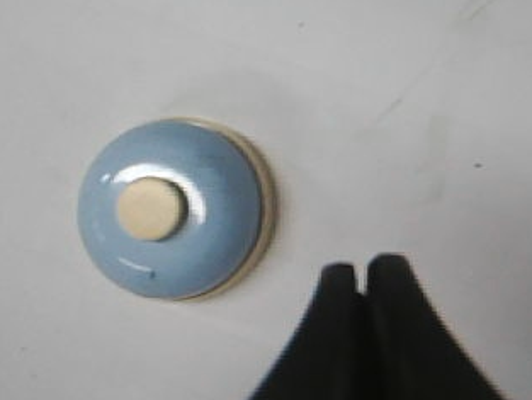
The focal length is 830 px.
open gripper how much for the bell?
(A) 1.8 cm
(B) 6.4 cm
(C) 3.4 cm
(B)

